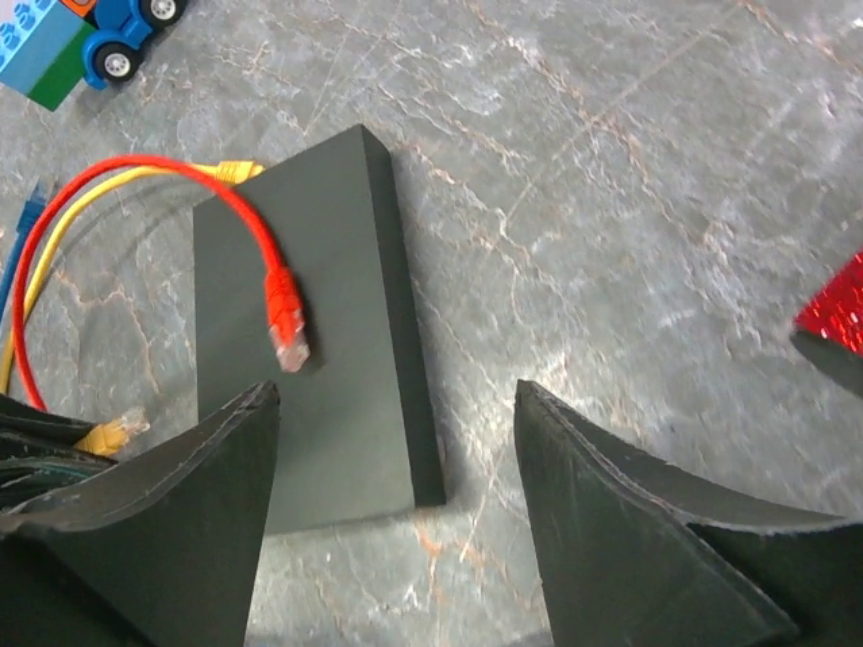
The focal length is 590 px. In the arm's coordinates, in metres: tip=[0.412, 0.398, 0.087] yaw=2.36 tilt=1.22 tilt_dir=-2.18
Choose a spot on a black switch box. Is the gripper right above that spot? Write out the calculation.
Black switch box: at (358, 455)
Where the gripper would land: (489, 427)
Error right in the picture: about -0.042 m
Error up in the picture: about -0.010 m
Picture right, in the arm's axes = (cos(yaw), sin(yaw)) = (cos(2.36), sin(2.36)) = (-0.710, 0.704)
Picture up, in the arm's axes = (-sin(yaw), cos(yaw)) = (-0.704, -0.710)
Move = error right * picture right + error up * picture up = -0.042 * (-0.710, 0.704) + (-0.010) * (-0.704, -0.710) = (0.037, -0.022) m
Goal = tip + move = (0.412, 0.398) + (0.037, -0.022) = (0.449, 0.376) m
Distance to move = sqrt(0.037^2 + (-0.022)^2) = 0.043 m
Lined up (within 0.02 m)? 0.043 >= 0.02, so no
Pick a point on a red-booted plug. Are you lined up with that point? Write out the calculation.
Red-booted plug: at (282, 297)
Where the gripper would land: (489, 427)
Error right in the picture: about -0.071 m
Error up in the picture: about 0.051 m
Picture right, in the arm's axes = (cos(yaw), sin(yaw)) = (cos(2.36), sin(2.36)) = (-0.710, 0.704)
Picture up, in the arm's axes = (-sin(yaw), cos(yaw)) = (-0.704, -0.710)
Move = error right * picture right + error up * picture up = -0.071 * (-0.710, 0.704) + 0.051 * (-0.704, -0.710) = (0.015, -0.086) m
Goal = tip + move = (0.412, 0.398) + (0.015, -0.086) = (0.427, 0.312) m
Distance to move = sqrt(0.015^2 + (-0.086)^2) = 0.087 m
Lined up (within 0.02 m)? 0.087 >= 0.02, so no
